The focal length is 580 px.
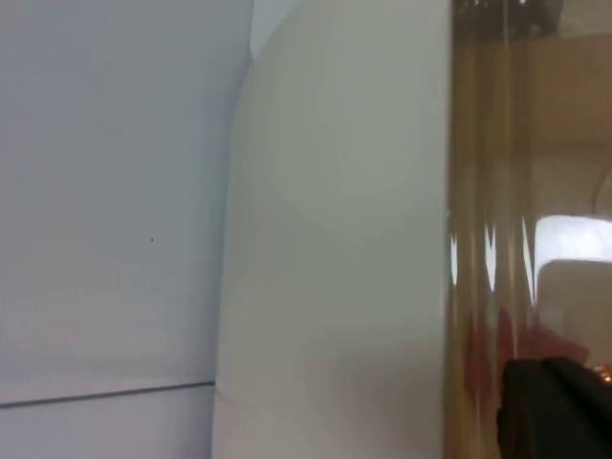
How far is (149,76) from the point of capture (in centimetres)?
43.3

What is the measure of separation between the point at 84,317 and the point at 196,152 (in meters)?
0.17

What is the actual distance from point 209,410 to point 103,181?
0.769 ft

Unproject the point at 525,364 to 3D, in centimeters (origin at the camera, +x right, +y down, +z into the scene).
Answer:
(5.0, 2.9, 13.8)

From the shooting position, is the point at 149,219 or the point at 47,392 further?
the point at 149,219

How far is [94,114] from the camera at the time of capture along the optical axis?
1.274 feet

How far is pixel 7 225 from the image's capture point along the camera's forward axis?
33.8 cm

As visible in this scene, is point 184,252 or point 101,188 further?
point 184,252

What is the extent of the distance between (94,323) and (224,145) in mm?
200

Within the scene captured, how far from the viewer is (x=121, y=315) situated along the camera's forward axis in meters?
0.42

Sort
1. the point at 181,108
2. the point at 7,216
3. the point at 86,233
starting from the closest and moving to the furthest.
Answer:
the point at 7,216 < the point at 86,233 < the point at 181,108

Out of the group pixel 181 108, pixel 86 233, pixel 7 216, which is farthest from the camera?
pixel 181 108

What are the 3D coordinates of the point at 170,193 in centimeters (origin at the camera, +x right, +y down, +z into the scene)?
(-10.9, -3.7, 46.2)

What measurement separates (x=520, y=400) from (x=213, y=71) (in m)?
0.44

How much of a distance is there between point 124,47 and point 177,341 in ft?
0.74

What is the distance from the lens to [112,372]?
41.6 cm

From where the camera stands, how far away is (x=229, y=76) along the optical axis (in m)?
0.51

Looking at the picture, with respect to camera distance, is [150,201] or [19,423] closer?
[19,423]

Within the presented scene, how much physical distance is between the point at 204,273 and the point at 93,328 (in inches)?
4.88

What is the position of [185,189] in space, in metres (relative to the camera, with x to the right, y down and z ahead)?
(-0.101, -0.041, 0.477)

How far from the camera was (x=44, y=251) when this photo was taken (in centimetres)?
36.1

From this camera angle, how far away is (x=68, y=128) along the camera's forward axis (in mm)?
371

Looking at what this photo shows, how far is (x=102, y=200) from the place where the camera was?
400 mm
